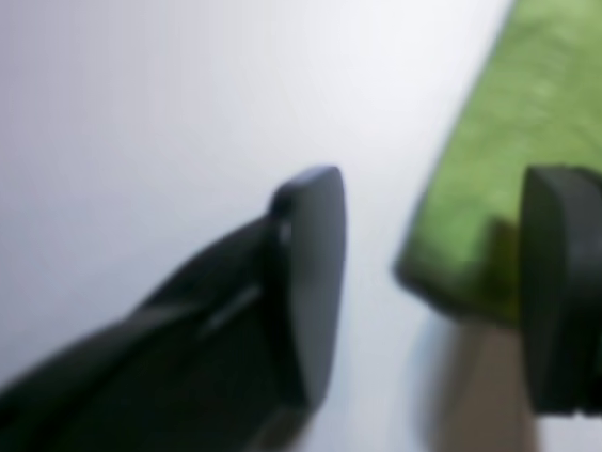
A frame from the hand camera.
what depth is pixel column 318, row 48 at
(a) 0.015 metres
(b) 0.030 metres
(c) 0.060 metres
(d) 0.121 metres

d

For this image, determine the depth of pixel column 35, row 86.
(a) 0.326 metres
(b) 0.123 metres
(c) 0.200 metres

b

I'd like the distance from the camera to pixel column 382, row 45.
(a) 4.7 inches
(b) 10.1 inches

a

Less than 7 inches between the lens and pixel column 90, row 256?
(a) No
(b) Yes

b

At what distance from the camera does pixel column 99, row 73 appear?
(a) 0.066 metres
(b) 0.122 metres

b

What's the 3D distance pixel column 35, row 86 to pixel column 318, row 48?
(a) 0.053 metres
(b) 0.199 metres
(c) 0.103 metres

a

